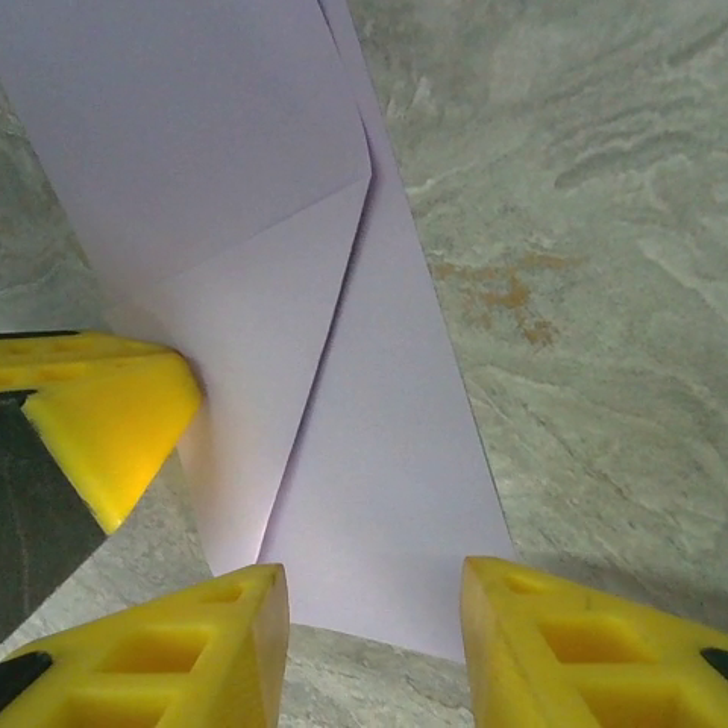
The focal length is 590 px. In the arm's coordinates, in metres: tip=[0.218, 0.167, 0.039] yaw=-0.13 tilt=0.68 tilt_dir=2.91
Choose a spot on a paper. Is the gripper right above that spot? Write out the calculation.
Paper: pixel (196, 128)
Going straight down, the gripper lands at: (461, 509)
Gap right in the image ≈ -0.062 m
Gap up in the image ≈ 0.068 m
Image right, in the arm's axes = (cos(yaw), sin(yaw)) = (cos(-0.13), sin(-0.13)) = (0.992, -0.130)
Image up, in the arm's axes = (-sin(yaw), cos(yaw)) = (0.130, 0.992)
Move = gap right × image right + gap up × image up = -0.062 × (0.992, -0.130) + 0.068 × (0.130, 0.992) = (-0.053, 0.076) m
New position = tip + move = (0.218, 0.167) + (-0.053, 0.076) = (0.165, 0.243) m
Length of the move = √((-0.053)² + 0.076²) = 0.093 m
Lined up (within 0.02 m)? 0.093 ≥ 0.02, so no
